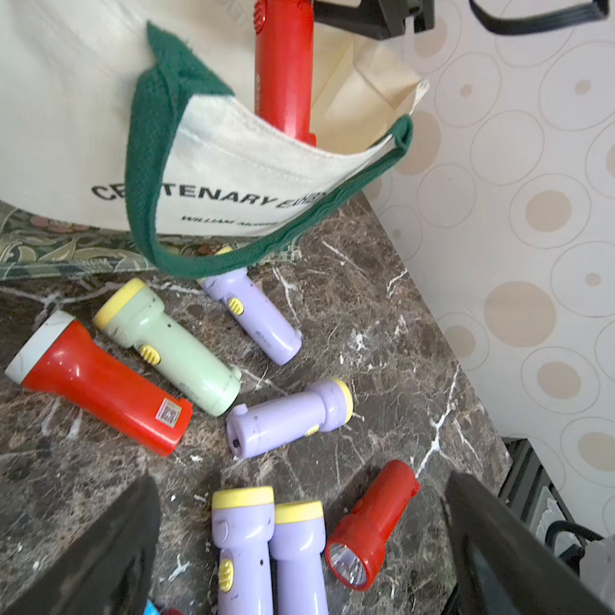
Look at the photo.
[request] How far is the lilac flashlight near (264, 426) beyond where the jaws currently end, along the gripper axis?
[reply] ~0.157 metres.
[request] do i go right to grab the lilac flashlight near (264, 426)?
[reply] No.
